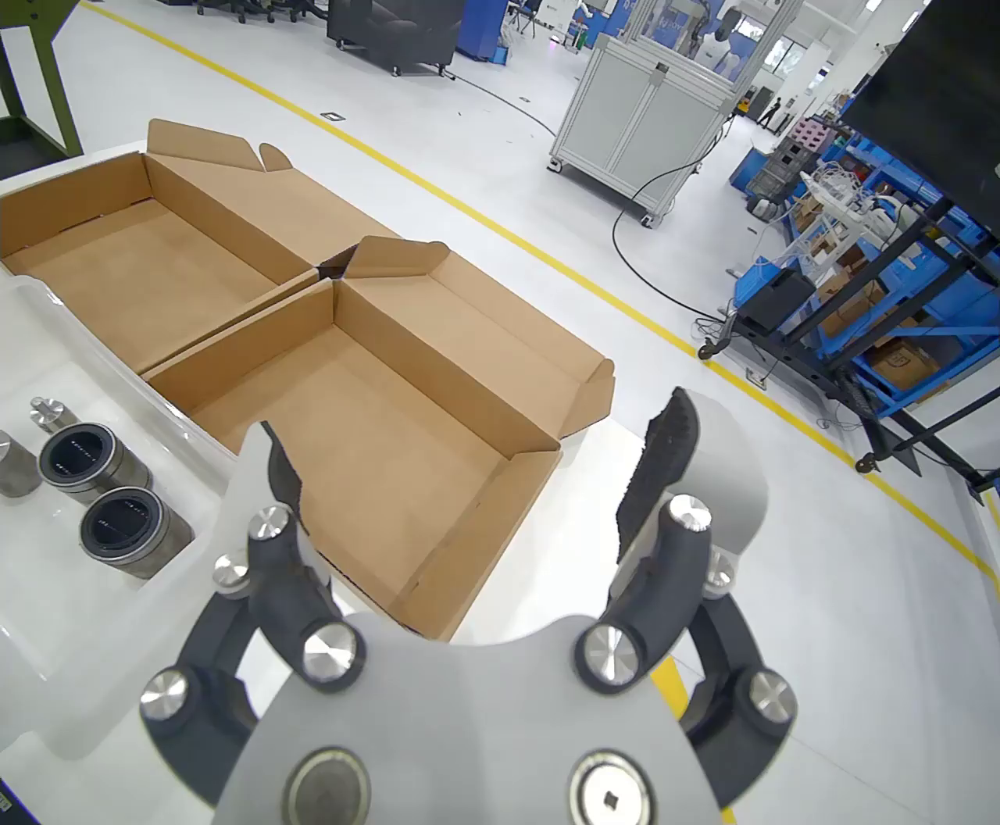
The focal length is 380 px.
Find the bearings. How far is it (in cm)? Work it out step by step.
Location: (132, 519)
Endpoints: (98, 499), (164, 565)
Apparent span = √((164 − 98)² + (565 − 499)²) = 93 px
Real span ≈ 6.5 cm
Distance = focal length × real span ÷ apparent span = 380 × 6.5 ÷ 93 = 26.6 cm
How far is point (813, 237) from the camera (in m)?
2.436
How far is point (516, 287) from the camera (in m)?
1.720
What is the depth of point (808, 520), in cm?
147.9
